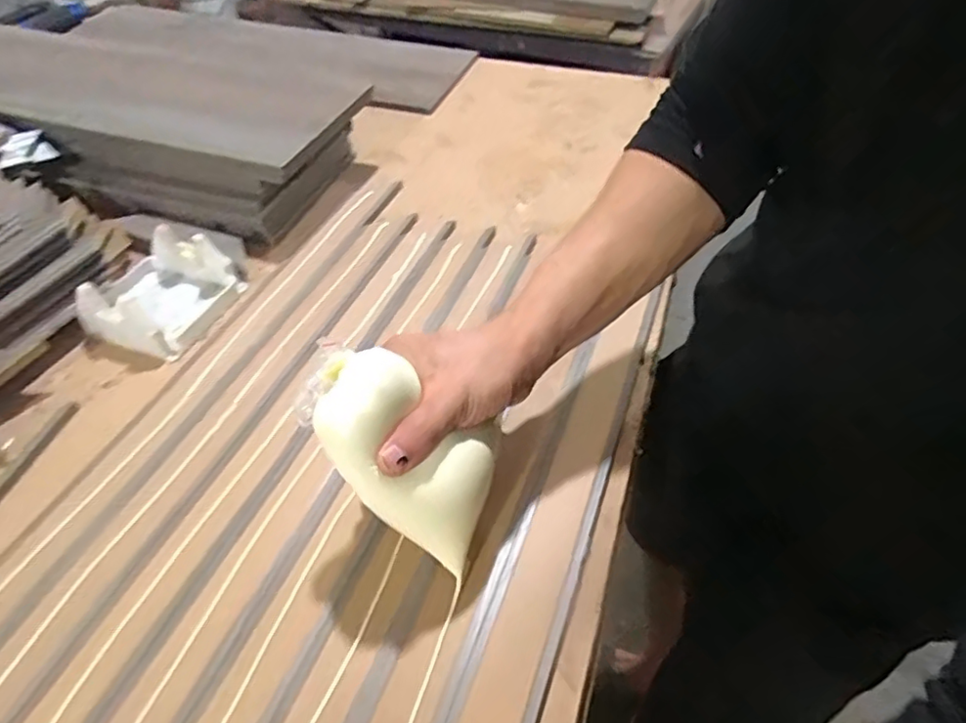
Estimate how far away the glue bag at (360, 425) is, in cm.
35.5
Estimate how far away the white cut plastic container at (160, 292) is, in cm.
56.5
